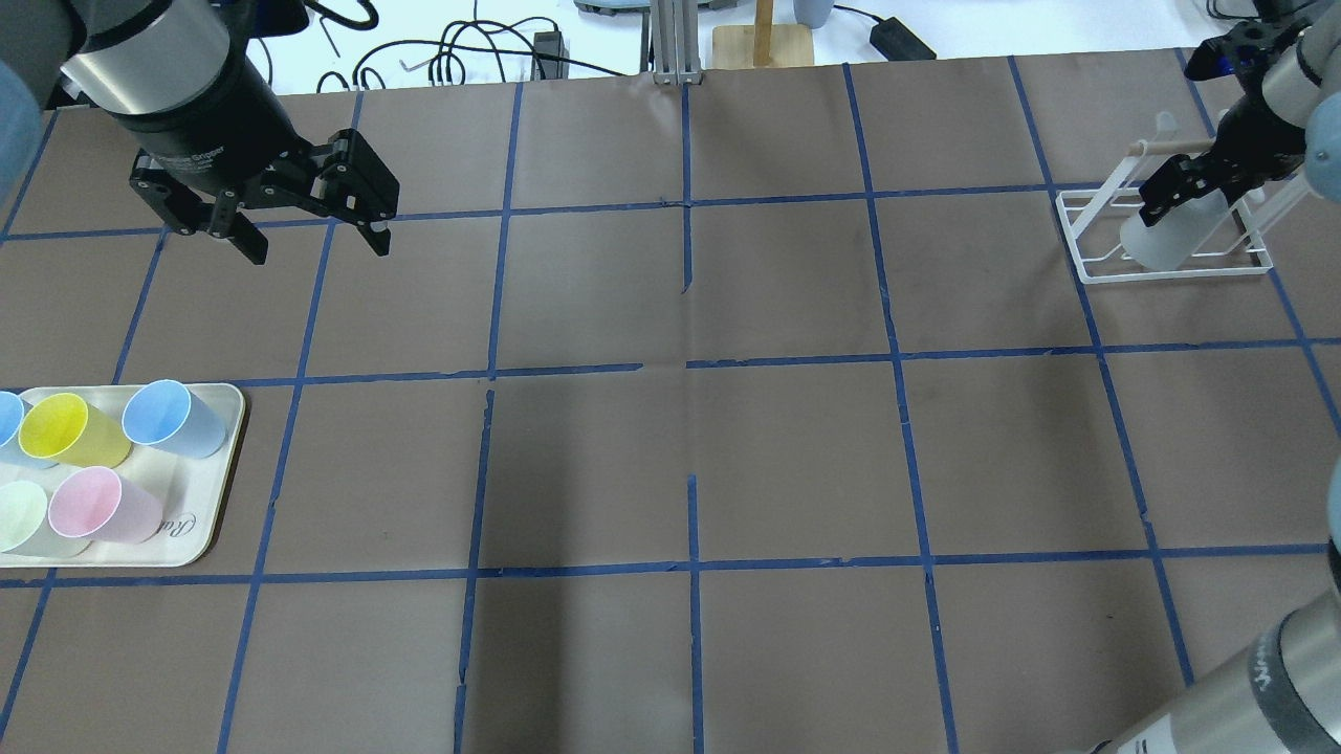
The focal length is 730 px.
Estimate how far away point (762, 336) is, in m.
0.90
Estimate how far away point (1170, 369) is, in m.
0.85
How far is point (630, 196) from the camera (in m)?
0.99
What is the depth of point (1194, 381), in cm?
83.6
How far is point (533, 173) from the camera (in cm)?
101.9
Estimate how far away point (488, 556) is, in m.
0.80
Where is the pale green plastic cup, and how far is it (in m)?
(24, 519), 0.801 m
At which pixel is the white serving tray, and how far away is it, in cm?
(191, 494), 84.1 cm
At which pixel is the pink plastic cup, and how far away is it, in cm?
(95, 504), 81.0 cm
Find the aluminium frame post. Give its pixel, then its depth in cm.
(675, 23), 97.2 cm
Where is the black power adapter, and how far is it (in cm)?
(892, 38), 116.4 cm
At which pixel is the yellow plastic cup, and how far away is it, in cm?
(60, 425), 84.3 cm
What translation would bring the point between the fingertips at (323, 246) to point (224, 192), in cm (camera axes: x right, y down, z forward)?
-1.6, -1.7, -9.1
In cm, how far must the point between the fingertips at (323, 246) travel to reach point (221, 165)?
13.6
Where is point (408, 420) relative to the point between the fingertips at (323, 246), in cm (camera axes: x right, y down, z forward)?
-6.0, 14.8, 33.6
